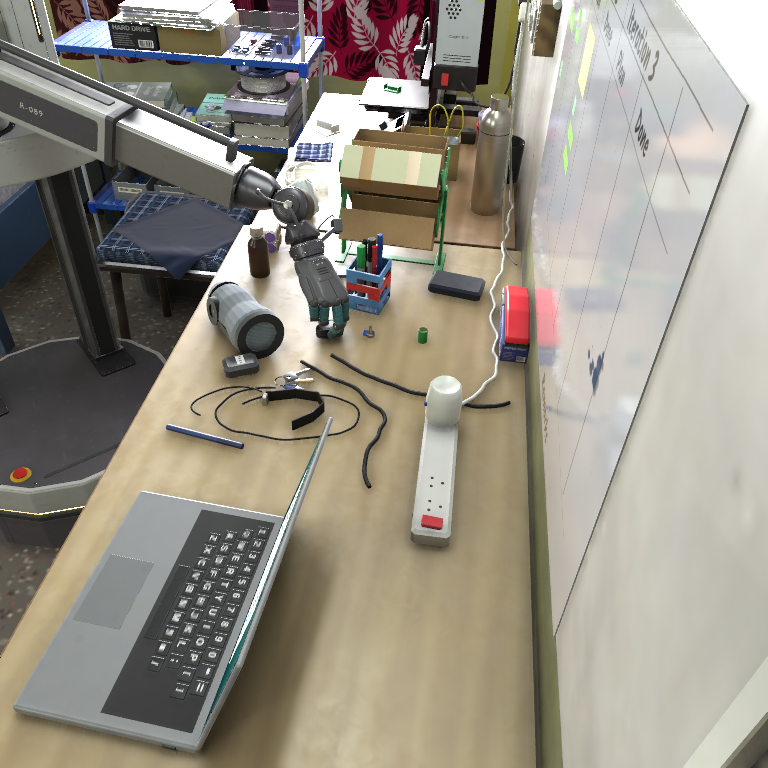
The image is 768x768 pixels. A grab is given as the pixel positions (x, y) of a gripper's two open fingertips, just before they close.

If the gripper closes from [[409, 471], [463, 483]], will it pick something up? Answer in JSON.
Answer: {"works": true}

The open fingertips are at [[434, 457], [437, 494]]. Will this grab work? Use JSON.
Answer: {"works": false, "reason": "too_narrow"}

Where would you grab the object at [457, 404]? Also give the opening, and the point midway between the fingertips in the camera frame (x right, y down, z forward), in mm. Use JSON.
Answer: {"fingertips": [[411, 472], [460, 478]], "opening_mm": 76, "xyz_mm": [80, 141, 1110]}

